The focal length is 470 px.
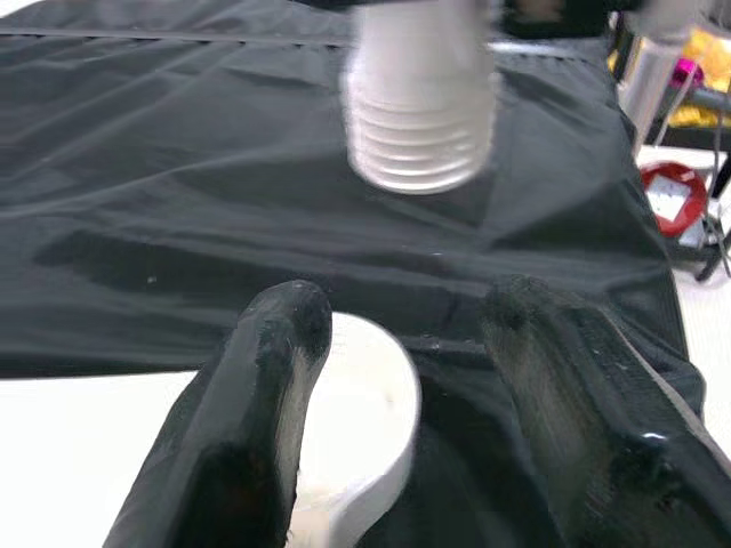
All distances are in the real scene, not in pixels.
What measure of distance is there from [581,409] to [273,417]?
41mm

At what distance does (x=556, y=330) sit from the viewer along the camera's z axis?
71 millimetres

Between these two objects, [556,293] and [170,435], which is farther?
[556,293]

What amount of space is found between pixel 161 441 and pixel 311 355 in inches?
1.22

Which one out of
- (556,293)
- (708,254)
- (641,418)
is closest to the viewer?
(641,418)

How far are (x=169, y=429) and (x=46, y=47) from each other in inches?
20.19

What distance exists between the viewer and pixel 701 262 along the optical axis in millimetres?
980

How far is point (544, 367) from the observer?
0.236ft

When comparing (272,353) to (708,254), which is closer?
(272,353)

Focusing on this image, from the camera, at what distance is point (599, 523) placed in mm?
61

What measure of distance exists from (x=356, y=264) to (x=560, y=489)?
0.494 feet

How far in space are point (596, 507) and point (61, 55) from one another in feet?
1.711

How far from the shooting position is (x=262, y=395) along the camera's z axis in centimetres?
6.1

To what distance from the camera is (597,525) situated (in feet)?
0.202

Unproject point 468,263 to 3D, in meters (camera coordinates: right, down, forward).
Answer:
(0.042, -0.005, 0.209)

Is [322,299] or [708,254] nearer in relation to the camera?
[322,299]

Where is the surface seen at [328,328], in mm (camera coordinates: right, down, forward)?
(-10, 12, 99)

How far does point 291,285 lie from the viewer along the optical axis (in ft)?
0.322

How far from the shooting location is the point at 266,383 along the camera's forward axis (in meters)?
0.063

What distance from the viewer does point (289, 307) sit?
8.4cm

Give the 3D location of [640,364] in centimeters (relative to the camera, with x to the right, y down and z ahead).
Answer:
(3.6, 1.3, 6.3)

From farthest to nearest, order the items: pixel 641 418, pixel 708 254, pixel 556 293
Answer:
1. pixel 708 254
2. pixel 556 293
3. pixel 641 418

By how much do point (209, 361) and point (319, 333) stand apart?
2.6 cm
